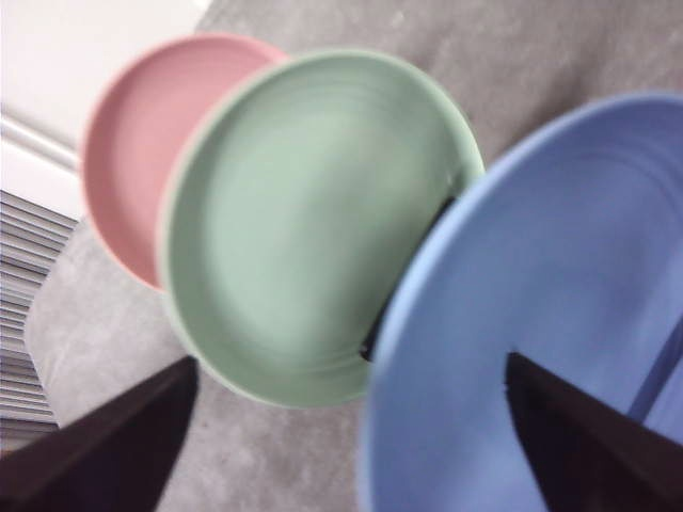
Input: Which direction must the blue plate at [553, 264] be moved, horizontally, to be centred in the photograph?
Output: left
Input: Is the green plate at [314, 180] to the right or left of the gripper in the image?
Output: left
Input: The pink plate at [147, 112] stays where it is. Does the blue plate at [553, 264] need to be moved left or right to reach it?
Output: left
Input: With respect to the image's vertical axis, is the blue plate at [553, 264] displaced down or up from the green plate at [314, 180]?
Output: down
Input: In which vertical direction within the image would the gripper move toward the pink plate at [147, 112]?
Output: up
